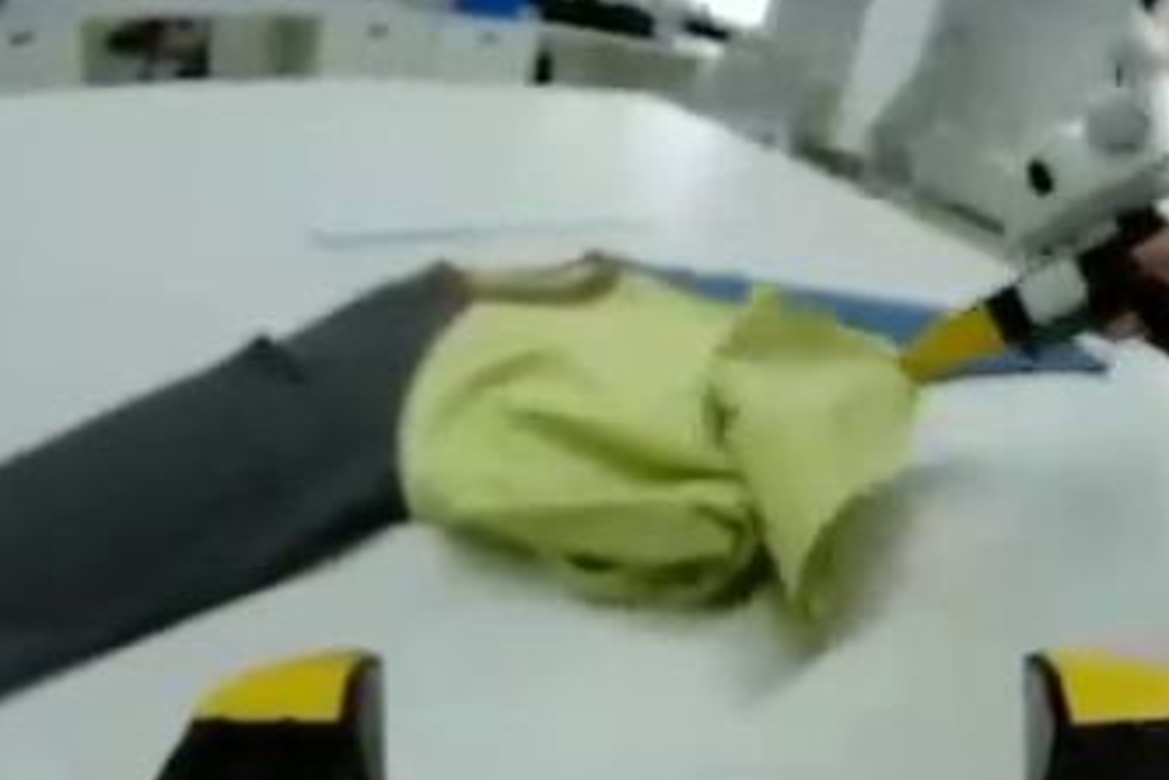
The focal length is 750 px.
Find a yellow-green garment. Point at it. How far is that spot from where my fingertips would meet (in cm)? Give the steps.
Where the fingertips would meet: pixel (684, 636), depth ≈ 12.4 cm
Yellow-green garment: pixel (642, 435), depth ≈ 32.5 cm
Ahead = object depth - fingertip depth = 32.5 - 12.4 = 20.1 cm
Right of the fingertips ≈ -2.2 cm
Down from the fingertips ≈ -1.3 cm
Distance = √(ahead² + right² + down²) = √(20.1² + (-2.2)² + (-1.3)²) = 20.3 cm
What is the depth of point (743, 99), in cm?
270.2
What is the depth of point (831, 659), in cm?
24.9
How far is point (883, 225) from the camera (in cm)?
86.2
